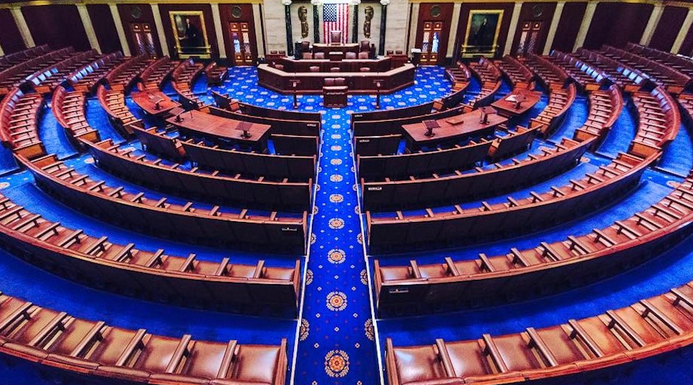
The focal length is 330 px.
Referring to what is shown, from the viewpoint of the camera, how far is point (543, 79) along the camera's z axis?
11845mm

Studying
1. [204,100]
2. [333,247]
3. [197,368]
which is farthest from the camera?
[204,100]

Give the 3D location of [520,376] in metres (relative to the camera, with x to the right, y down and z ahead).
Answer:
(1.36, 1.45, 2.59)

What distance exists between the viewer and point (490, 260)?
4.15 metres

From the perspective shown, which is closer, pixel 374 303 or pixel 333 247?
pixel 374 303

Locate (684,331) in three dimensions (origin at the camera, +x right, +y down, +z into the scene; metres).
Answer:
(3.13, 1.30, 3.12)

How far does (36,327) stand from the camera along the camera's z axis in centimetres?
314

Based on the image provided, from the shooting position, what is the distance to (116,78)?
11795 mm

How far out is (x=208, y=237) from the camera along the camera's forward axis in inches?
194

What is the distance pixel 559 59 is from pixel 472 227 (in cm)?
1315

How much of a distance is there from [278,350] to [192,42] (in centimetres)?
1683

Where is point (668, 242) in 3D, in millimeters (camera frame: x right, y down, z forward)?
(4581, 714, 4804)

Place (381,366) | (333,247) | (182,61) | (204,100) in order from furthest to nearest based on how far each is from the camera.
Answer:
(182,61), (204,100), (333,247), (381,366)

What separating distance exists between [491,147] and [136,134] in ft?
28.2

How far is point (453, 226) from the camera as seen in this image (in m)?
4.65

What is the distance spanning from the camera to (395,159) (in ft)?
20.2

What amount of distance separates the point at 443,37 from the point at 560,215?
13094mm

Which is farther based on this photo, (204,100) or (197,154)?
(204,100)

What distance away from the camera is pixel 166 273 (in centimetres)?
347

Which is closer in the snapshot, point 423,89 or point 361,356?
point 361,356

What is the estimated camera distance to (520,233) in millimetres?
5247

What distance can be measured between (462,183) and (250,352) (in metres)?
4.23

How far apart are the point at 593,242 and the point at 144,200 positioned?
6574 mm
